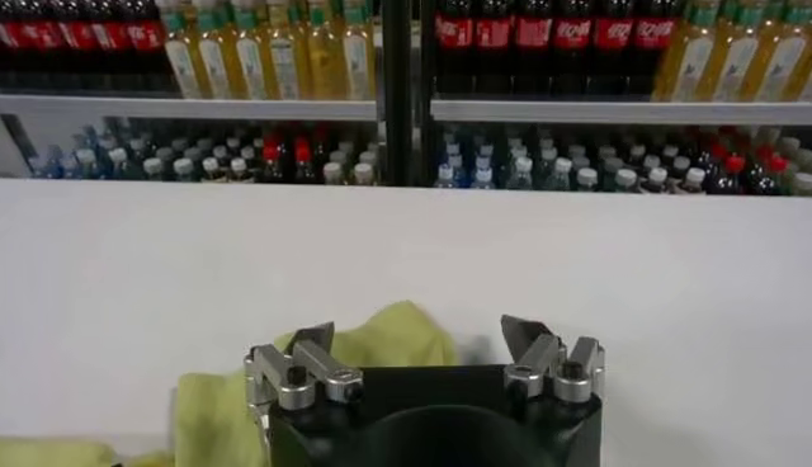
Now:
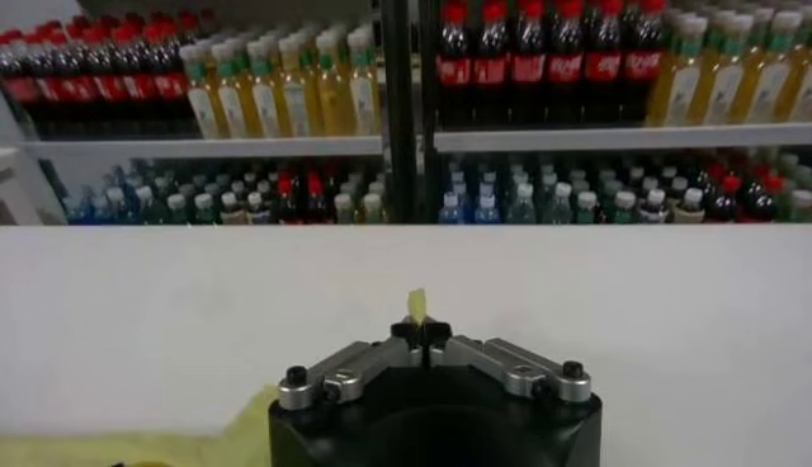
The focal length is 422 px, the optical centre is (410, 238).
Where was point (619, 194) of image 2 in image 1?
[620, 172]
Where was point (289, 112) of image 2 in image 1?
[276, 71]
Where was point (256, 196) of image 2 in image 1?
[240, 162]
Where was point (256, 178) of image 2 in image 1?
[240, 143]
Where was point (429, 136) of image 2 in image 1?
[426, 105]
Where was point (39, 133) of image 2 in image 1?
[1, 85]
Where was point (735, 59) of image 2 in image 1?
[750, 30]
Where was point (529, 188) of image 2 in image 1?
[528, 162]
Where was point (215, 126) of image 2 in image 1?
[195, 83]
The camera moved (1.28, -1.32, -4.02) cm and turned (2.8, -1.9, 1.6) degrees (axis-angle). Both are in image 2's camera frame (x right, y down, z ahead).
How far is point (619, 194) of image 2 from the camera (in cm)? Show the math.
Match in image 1: (620, 172)
Lens distortion: small
Without the rotation = (620, 172) rotated by (-2.8, 1.9, -1.6) degrees = (635, 186)
Shift in x = 635 − 619 = 16 px
Pixels from centre = 635 − 410 = 225 px
Depth = (focal length × move right − pixels from centre × move ahead) ÷ shift = (422 × 1.28 − 225 × (-4.02)) ÷ 16 = (540.16 − (-904.5)) ÷ 16 = 1444.66 ÷ 16 = 90.3 cm
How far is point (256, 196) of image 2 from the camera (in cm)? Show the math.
Match in image 1: (240, 162)
Lens distortion: small
Without the rotation = (240, 162) rotated by (-2.8, 1.9, -1.6) degrees = (255, 188)
Shift in y = 188 − 196 = -8 px, too small to triangulate
Estimated depth ≈ 101.1 cm
